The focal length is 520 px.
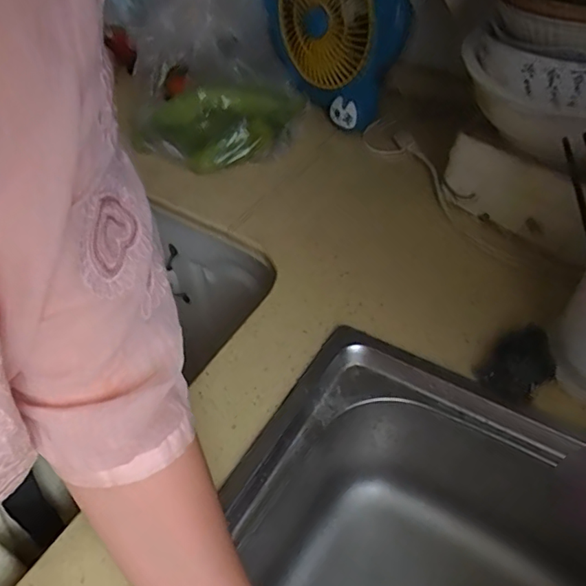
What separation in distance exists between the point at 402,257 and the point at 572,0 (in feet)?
0.930

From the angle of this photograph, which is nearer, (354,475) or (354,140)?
(354,475)

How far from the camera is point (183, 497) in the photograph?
324 mm

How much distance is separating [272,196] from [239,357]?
0.923 feet

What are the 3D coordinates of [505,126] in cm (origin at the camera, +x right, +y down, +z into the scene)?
(23.0, -17.7, 58.8)

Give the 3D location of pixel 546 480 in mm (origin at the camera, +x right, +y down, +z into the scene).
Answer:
(238, 177, 481)

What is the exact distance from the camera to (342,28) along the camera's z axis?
760 millimetres

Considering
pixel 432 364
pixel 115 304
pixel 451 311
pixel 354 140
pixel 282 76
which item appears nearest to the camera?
pixel 115 304

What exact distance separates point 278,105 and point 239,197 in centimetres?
14.1

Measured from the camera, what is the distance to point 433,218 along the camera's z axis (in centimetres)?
67.6

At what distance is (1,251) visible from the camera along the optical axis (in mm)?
214

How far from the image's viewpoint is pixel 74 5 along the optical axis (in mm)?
194

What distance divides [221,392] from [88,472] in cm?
22.6

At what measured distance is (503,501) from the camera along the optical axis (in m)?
0.528

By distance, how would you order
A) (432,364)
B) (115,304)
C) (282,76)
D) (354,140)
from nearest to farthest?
(115,304) → (432,364) → (282,76) → (354,140)

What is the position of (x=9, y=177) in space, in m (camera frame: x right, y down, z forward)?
(-0.110, -0.044, 0.202)

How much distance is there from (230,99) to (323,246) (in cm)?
22.8

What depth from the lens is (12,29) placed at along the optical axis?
0.593ft

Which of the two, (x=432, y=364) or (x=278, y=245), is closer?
(x=432, y=364)

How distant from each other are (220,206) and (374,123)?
26.3 cm

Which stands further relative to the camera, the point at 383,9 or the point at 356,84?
the point at 356,84

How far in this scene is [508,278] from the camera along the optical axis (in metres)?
0.607

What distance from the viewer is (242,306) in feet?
2.778
